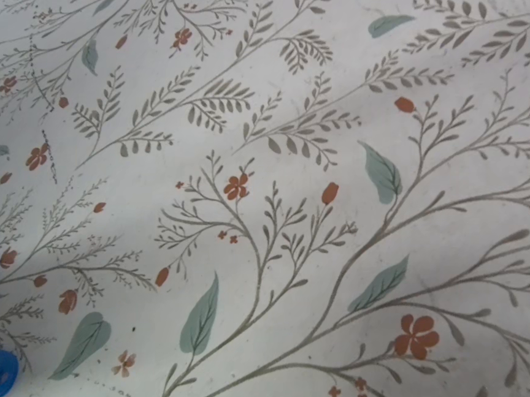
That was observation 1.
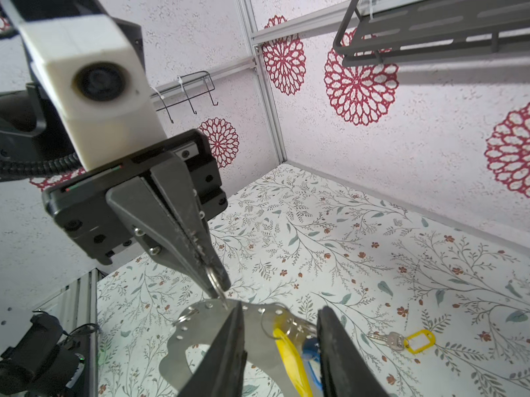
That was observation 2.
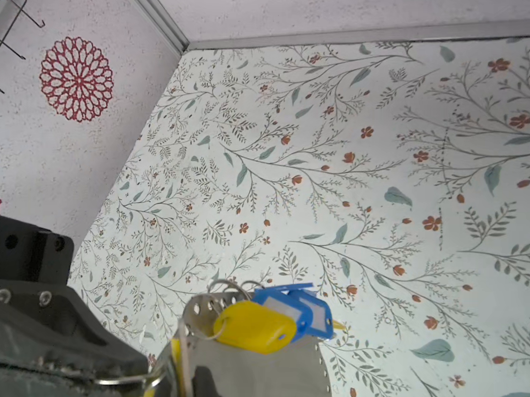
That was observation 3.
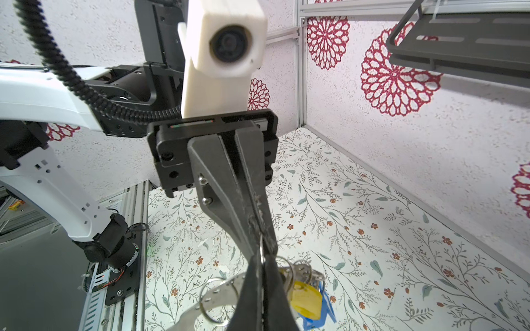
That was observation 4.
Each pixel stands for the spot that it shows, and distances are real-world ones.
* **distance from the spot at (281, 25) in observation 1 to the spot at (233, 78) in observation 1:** 1.5 inches
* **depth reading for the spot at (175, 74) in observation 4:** 6.8 inches
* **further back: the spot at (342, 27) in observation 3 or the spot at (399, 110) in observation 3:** the spot at (342, 27) in observation 3
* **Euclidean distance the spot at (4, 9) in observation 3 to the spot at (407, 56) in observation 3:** 26.5 inches
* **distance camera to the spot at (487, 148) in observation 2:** 14.9 inches
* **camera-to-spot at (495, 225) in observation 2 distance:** 16.6 inches
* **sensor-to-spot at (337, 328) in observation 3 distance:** 15.7 inches
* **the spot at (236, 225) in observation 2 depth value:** 27.0 inches
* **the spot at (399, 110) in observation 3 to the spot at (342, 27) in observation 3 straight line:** 8.1 inches
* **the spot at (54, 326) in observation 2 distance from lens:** 16.5 inches
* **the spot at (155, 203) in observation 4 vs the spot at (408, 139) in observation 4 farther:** the spot at (155, 203) in observation 4
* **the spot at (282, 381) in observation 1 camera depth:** 5.9 inches
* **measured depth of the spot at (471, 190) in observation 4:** 16.6 inches
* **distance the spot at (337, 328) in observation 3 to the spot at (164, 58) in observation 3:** 28.6 inches
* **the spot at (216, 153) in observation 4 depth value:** 4.6 inches
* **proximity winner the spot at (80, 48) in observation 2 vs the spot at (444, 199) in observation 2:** the spot at (80, 48) in observation 2
